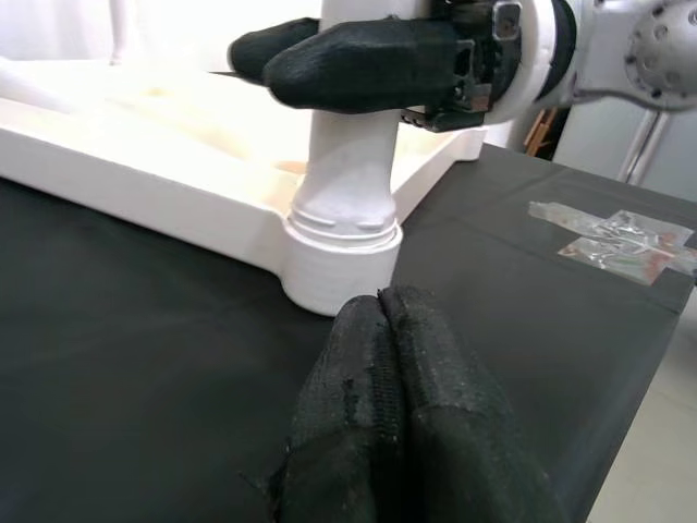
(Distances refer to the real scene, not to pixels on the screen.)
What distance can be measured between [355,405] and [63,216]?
31.1 cm

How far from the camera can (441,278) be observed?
28.7 centimetres

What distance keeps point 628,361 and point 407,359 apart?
21.6cm

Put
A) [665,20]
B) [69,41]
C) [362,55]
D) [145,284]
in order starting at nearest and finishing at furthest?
[362,55]
[665,20]
[145,284]
[69,41]

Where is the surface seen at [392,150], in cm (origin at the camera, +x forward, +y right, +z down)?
(20.4, 1.9, -5.1)

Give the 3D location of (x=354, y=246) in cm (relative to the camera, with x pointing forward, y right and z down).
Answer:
(21.2, 0.1, -0.7)

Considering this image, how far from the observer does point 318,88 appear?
142 millimetres

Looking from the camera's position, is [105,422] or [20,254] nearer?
[105,422]

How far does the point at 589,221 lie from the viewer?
41.4 cm

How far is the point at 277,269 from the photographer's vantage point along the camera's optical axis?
0.830 feet

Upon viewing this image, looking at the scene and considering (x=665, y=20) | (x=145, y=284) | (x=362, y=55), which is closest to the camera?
(x=362, y=55)

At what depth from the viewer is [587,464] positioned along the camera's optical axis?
0.169 m

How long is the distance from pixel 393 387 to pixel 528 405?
0.514 ft

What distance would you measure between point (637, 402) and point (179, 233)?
264mm

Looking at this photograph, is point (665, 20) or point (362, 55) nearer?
point (362, 55)

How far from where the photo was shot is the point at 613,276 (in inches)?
12.55

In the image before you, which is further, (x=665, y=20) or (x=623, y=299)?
(x=623, y=299)

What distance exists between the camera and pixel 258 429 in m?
0.168

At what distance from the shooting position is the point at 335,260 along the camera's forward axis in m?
0.214

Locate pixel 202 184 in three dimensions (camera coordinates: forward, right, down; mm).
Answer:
(253, -86, -44)

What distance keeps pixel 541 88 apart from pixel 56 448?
0.242 m

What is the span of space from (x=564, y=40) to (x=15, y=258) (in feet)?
1.012

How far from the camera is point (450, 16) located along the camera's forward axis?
0.166m
